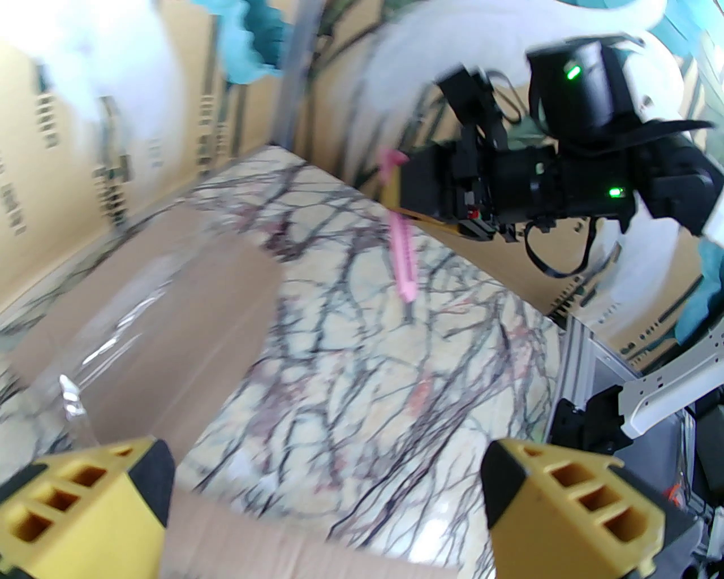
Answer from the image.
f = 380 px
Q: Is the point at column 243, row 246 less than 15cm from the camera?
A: no
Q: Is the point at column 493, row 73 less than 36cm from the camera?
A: no
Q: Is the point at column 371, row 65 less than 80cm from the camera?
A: yes
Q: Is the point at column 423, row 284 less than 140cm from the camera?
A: yes
